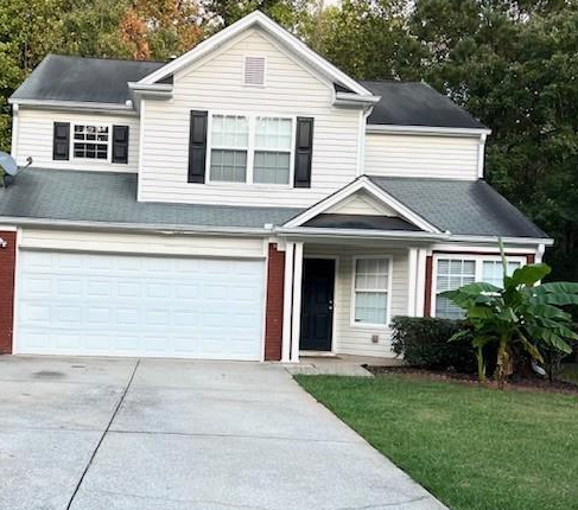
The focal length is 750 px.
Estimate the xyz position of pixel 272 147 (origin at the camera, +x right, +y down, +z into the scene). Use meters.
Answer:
(-0.36, -2.34, 16.42)

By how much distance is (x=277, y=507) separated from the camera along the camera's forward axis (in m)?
5.38

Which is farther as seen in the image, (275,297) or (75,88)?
(75,88)

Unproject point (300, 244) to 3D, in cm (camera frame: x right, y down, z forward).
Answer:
(24, -20, 1531)

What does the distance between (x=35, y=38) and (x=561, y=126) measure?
18.0 m

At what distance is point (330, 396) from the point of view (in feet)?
35.6

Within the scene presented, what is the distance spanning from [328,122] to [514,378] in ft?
21.6

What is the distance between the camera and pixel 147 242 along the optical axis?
15003mm

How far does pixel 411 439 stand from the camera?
7941mm

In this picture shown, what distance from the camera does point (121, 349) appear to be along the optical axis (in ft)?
49.2

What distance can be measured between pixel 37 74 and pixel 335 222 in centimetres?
908

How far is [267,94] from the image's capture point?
16.4 m

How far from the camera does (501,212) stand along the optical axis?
670 inches

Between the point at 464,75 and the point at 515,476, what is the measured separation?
804 inches

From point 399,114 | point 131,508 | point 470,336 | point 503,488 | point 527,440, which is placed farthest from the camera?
point 399,114

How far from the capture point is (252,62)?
53.8ft

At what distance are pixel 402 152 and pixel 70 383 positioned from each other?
34.8 feet

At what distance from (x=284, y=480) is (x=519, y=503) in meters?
1.81

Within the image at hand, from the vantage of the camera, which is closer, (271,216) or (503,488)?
(503,488)

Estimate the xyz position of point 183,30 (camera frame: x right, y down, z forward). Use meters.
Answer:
(-4.66, -9.93, 33.14)

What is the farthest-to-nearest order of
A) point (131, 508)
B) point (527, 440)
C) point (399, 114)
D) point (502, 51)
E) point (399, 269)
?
1. point (502, 51)
2. point (399, 114)
3. point (399, 269)
4. point (527, 440)
5. point (131, 508)

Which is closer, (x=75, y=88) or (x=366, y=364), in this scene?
(x=366, y=364)

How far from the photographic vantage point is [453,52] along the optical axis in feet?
87.7
